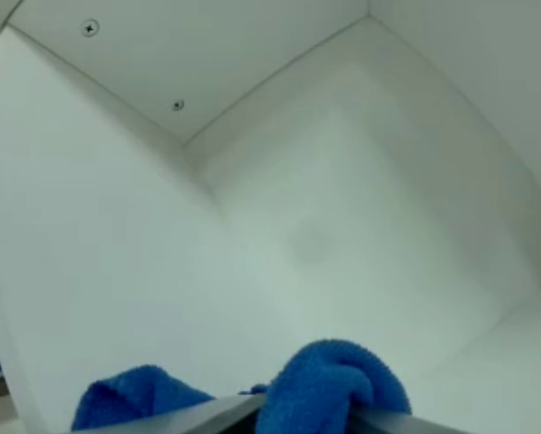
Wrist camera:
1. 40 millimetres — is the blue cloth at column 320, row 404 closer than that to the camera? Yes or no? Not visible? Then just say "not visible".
no
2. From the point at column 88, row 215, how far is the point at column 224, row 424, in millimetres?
In the real scene, the point at column 88, row 215 and the point at column 224, row 424 are separated by 120 millimetres, point to point.
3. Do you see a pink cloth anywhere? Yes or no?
no
